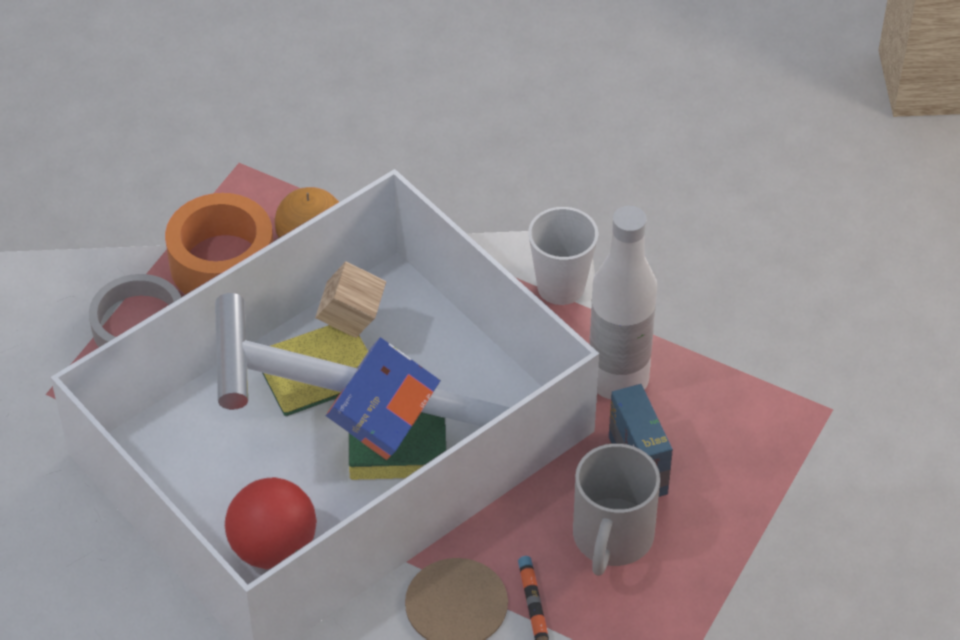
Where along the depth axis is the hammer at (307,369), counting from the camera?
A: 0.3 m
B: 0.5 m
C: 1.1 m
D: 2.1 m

D

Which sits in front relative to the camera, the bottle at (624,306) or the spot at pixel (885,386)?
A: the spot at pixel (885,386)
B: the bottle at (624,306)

B

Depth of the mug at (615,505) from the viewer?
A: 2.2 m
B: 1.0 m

A

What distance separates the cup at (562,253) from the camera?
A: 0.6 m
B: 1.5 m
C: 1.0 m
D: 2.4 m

D

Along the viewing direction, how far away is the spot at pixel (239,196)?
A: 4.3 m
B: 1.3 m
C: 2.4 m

C

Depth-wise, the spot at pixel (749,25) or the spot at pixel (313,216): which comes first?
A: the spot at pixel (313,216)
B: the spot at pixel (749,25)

A

